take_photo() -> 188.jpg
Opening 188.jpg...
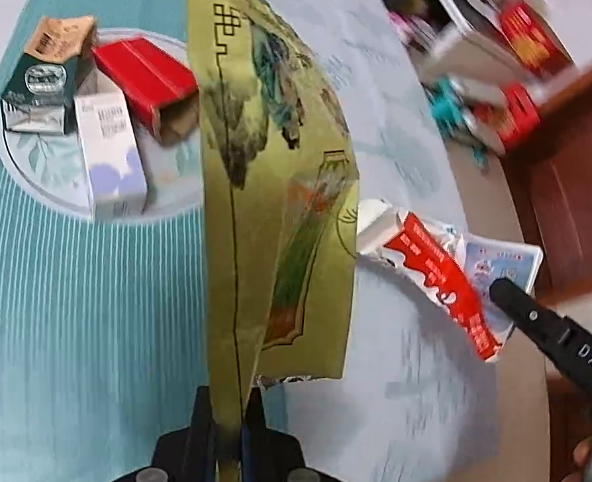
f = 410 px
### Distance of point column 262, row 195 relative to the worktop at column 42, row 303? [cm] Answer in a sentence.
The actual distance between the worktop at column 42, row 303 and point column 262, row 195 is close to 22.3 cm.

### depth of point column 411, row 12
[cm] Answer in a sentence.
The depth of point column 411, row 12 is 178.2 cm.

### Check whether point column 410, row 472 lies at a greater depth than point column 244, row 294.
yes

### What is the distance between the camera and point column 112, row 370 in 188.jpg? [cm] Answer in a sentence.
The camera sees point column 112, row 370 in 188.jpg at a depth of 24.1 cm.

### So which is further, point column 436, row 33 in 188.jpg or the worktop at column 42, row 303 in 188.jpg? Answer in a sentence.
Of point column 436, row 33 in 188.jpg and the worktop at column 42, row 303 in 188.jpg, the more distant from the viewpoint is point column 436, row 33 in 188.jpg.

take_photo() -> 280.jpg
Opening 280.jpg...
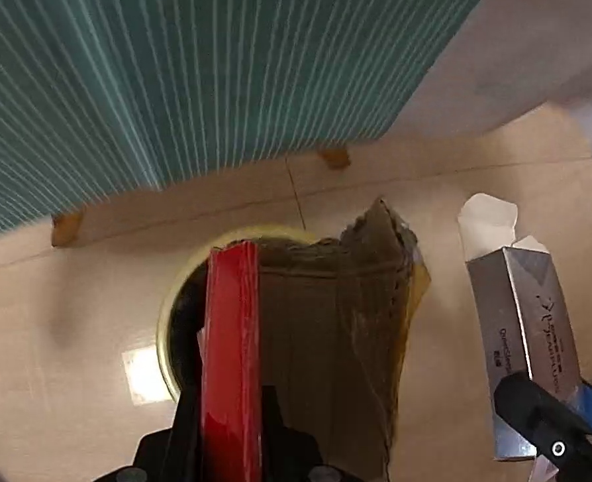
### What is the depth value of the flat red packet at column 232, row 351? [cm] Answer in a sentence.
From where the picture was taken, the flat red packet at column 232, row 351 is about 9.7 cm away.

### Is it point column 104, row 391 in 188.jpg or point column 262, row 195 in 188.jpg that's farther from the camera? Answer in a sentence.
Between point column 104, row 391 in 188.jpg and point column 262, row 195 in 188.jpg, the object deeper in the scene is point column 104, row 391 in 188.jpg.

